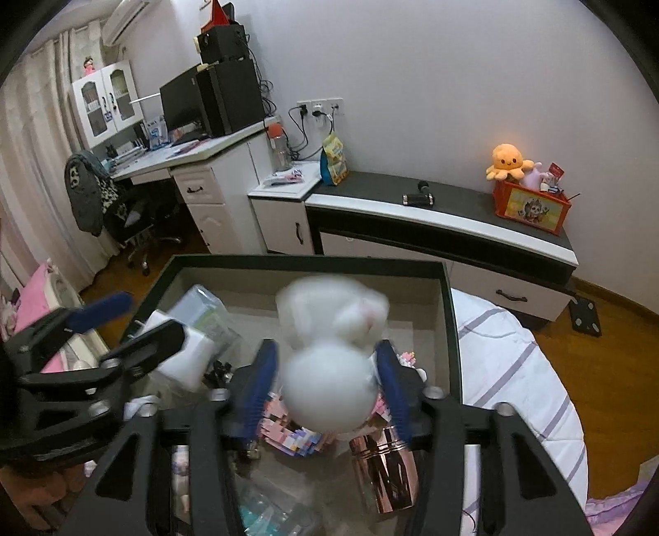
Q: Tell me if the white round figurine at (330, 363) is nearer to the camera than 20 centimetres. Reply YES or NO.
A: YES
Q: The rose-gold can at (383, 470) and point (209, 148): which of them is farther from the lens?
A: point (209, 148)
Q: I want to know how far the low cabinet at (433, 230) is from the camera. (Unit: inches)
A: about 33.4 inches
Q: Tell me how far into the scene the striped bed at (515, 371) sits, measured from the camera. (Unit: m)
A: about 0.163 metres
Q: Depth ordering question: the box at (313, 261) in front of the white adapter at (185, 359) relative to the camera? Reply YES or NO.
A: NO
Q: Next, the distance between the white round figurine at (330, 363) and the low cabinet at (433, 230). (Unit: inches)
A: about 34.6 inches
